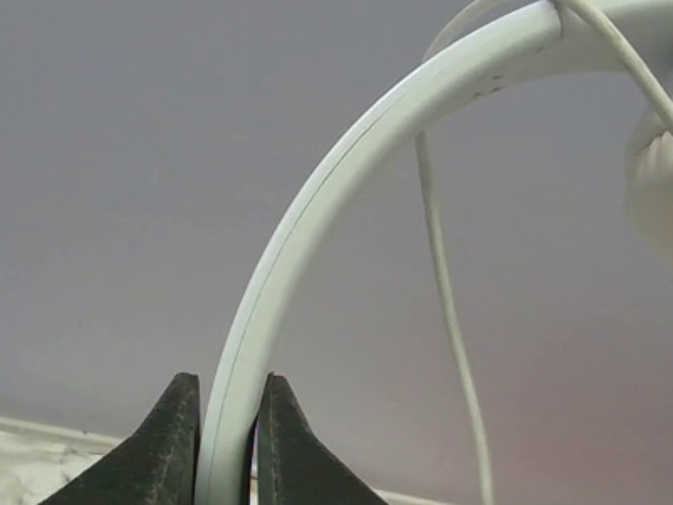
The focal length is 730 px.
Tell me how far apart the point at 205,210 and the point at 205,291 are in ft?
0.231

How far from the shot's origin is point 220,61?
0.423m

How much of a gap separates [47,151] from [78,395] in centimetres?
23.8

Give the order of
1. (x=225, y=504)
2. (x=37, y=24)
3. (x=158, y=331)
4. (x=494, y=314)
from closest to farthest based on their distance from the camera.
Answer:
(x=225, y=504) → (x=37, y=24) → (x=494, y=314) → (x=158, y=331)

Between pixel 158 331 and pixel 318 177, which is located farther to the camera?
pixel 158 331

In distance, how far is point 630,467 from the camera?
584 mm

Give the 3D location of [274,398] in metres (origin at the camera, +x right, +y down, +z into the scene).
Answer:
(-0.011, 0.025, 0.123)

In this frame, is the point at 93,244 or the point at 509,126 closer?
the point at 509,126

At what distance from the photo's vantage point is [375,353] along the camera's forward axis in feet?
1.787

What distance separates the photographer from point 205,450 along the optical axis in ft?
0.364

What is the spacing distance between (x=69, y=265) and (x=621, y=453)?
1.470ft

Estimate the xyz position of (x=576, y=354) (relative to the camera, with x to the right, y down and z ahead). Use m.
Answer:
(0.167, 0.073, 0.524)

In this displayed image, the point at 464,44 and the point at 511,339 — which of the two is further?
the point at 511,339

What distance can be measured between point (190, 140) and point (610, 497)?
17.52 inches

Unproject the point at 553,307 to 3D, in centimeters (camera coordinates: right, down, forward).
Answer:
(14.4, 3.8, 50.3)

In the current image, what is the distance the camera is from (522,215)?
463 millimetres

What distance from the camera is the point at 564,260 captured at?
0.480 meters

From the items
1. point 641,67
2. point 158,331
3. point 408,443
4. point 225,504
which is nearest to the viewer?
point 225,504

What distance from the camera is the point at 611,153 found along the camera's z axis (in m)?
0.432

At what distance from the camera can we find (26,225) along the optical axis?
508 mm

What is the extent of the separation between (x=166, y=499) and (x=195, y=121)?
0.388 m

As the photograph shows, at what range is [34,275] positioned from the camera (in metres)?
0.536

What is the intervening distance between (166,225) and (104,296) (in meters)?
0.091
